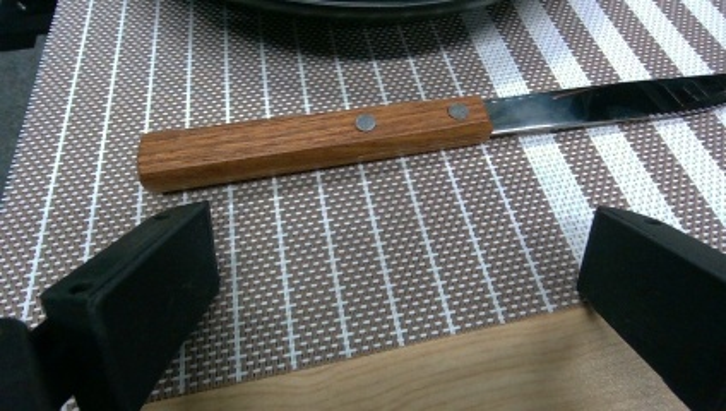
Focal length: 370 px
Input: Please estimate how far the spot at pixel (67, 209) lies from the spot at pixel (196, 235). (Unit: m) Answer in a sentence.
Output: Measured point to point, the spot at pixel (67, 209) and the spot at pixel (196, 235) are 0.06 m apart.
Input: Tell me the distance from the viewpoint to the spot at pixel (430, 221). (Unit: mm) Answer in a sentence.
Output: From the lens, the spot at pixel (430, 221) is about 102 mm away.
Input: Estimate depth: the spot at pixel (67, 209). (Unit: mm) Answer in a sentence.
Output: Seen from the camera, the spot at pixel (67, 209) lies at a depth of 103 mm.
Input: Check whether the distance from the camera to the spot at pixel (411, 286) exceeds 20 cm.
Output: No.
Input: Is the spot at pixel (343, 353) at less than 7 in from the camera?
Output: Yes.
